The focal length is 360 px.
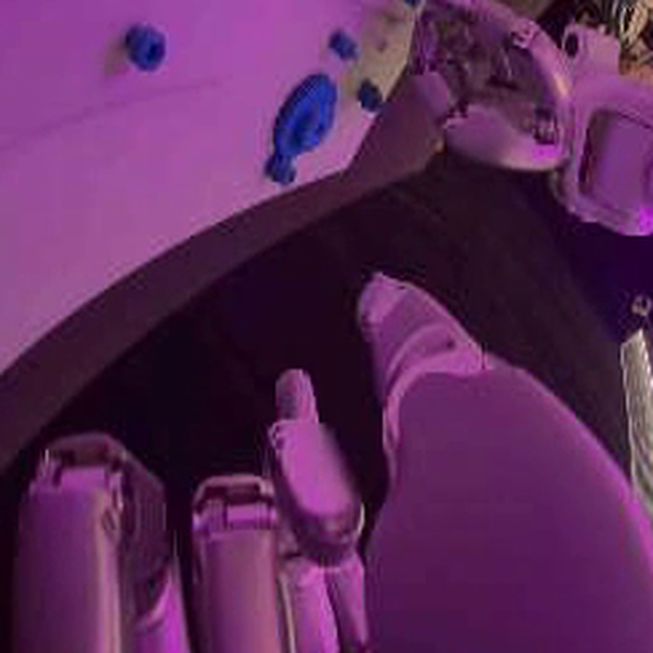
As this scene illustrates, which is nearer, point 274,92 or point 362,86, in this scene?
point 274,92

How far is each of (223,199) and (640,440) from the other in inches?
92.88

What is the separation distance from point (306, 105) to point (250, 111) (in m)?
0.046

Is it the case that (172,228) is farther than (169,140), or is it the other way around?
(172,228)

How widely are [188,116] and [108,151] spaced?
0.164 ft

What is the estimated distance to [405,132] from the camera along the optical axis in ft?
1.778

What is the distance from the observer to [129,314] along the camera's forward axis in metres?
0.279

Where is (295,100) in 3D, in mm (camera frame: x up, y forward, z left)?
(134, 257, 26)

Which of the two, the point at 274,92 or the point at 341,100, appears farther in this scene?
the point at 341,100

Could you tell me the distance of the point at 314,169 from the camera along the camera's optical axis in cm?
38.2

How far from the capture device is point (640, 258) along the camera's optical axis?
2019 mm

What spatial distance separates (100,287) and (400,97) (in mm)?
374

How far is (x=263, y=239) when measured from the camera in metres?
0.420

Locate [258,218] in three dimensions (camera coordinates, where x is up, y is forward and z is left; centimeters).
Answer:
(9.1, 37.5, 7.1)

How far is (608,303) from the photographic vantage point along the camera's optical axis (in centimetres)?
213.2

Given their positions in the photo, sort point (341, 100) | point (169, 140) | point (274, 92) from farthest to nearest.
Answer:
point (341, 100) → point (274, 92) → point (169, 140)

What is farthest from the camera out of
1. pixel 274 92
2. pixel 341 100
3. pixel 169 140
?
pixel 341 100

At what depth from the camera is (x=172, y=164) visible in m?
0.210

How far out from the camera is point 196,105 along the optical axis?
0.195m

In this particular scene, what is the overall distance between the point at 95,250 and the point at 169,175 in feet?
0.183

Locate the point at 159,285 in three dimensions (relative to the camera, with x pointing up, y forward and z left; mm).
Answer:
(33, 296, 141)

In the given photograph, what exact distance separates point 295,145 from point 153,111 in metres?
0.133

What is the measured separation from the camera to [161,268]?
0.939 feet
